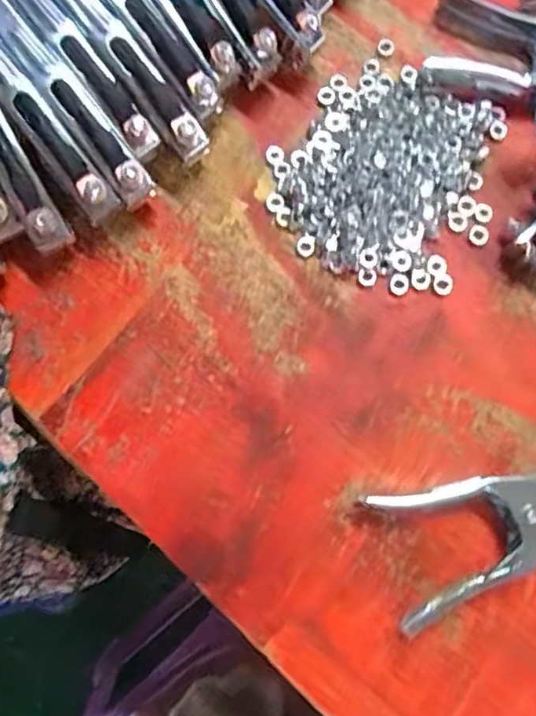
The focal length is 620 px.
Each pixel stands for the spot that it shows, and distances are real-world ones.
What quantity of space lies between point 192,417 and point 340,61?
0.283 meters

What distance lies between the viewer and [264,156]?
438 millimetres

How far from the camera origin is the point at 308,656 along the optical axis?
37.5cm

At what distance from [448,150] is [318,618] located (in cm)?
32.2

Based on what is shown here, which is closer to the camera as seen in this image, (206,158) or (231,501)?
(231,501)

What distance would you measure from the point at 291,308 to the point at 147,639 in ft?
2.369

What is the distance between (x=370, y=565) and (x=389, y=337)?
0.146 m

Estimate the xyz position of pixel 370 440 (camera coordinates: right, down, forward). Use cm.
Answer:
(6.7, 5.3, 40.1)

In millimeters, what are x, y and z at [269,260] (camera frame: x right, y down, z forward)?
(1, -67, 426)

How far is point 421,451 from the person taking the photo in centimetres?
39.9

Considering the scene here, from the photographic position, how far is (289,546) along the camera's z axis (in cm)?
39.0

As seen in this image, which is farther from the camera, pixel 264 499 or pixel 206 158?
pixel 206 158

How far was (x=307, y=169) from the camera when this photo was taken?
1.408ft

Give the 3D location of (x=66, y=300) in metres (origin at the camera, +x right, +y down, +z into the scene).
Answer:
(-0.136, -0.039, 0.417)

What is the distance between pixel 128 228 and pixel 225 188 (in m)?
0.074

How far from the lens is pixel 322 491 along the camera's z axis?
0.396 metres

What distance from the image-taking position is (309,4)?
414 millimetres

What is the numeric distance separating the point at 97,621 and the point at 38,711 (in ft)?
0.607

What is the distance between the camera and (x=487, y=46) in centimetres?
46.2

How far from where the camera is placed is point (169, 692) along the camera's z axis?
0.664m
